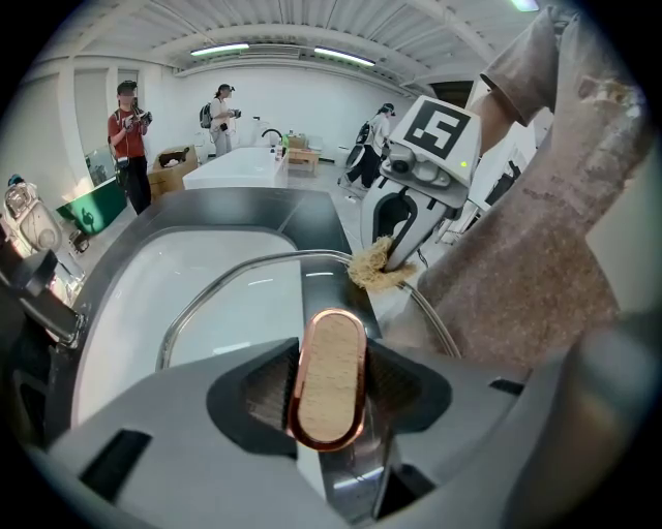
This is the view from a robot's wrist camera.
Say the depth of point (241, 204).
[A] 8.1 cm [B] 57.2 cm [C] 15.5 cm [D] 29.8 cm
[D]
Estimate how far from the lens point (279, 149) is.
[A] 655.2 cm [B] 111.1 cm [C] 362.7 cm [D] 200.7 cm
[B]
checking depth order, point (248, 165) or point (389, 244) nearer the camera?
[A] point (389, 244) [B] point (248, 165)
[A]
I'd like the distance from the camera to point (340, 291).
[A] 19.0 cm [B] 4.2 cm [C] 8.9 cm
[A]
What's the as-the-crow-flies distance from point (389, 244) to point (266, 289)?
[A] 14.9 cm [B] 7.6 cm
[A]
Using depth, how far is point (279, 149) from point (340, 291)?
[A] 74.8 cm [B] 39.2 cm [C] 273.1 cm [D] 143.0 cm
[D]
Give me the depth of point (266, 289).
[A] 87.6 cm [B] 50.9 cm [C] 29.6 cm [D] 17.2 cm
[D]
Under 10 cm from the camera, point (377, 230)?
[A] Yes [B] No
[B]
